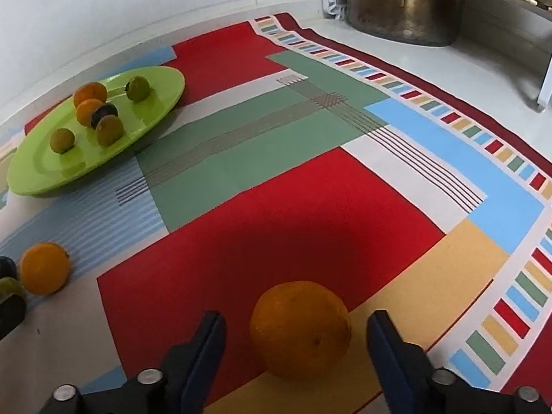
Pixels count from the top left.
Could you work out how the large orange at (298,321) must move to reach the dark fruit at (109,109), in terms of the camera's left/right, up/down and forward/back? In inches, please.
left by 7.0, then up by 5.9, then forward by 5.2

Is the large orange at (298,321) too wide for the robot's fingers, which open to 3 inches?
no

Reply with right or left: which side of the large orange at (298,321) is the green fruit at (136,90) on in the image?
left

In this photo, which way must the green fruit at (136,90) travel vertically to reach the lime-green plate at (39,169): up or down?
down

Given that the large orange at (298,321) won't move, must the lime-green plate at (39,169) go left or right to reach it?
right

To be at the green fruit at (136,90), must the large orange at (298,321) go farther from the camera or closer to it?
farther

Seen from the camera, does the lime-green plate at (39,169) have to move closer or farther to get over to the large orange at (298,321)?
closer

